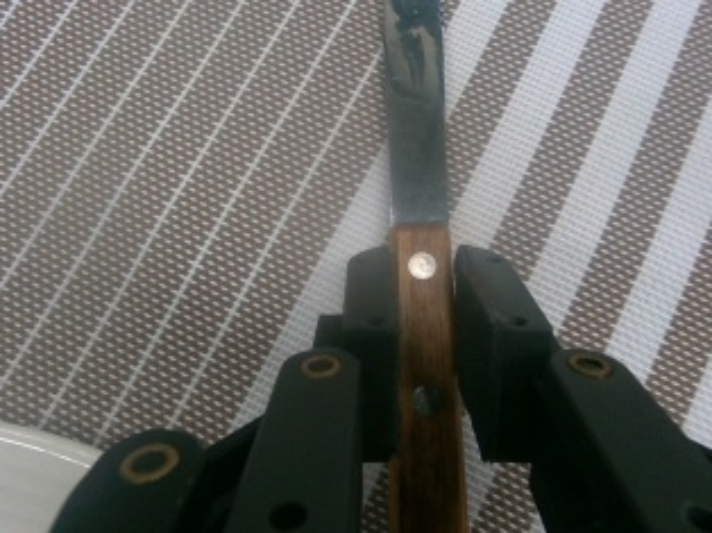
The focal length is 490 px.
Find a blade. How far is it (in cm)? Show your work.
Location: (422, 189)
Endpoints: (388, 107), (443, 105)
Apparent size = √((443 - 388)² + (107 - 105)²) = 55 px
Real size ≈ 1.1 cm
Depth = focal length × real size / apparent size = 490 × 1.1 / 55 = 9.8 cm
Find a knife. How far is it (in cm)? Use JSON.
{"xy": [429, 500], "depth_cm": 8.1}
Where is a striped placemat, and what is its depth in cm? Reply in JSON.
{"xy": [146, 155], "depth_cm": 12.2}
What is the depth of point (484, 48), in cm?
12.9
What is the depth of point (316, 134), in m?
0.12
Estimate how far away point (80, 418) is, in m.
0.11
